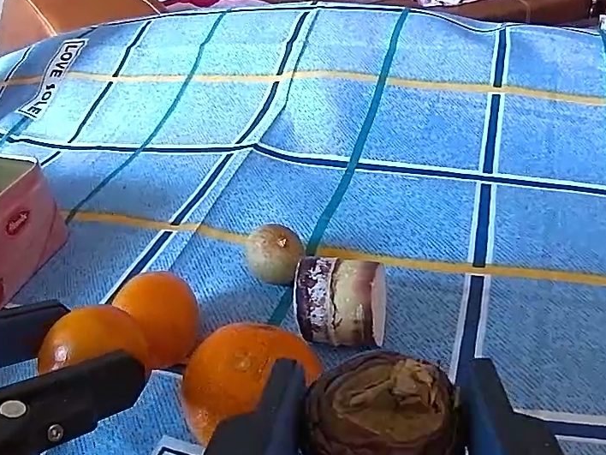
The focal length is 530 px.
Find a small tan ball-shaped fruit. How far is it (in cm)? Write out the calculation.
Pixel: (275, 247)
Edge pixels: (261, 279), (283, 226)
Apparent span = sqrt((283 - 261)**2 + (279 - 226)**2) = 57 px
Actual span ~ 2.4 cm
Distance = focal length * actual span / apparent span = 530 * 2.4 / 57 = 22.3 cm
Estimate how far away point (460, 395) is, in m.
0.108
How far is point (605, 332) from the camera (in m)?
0.194
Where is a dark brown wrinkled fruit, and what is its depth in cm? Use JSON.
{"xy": [383, 425], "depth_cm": 10.0}
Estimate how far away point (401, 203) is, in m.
0.275
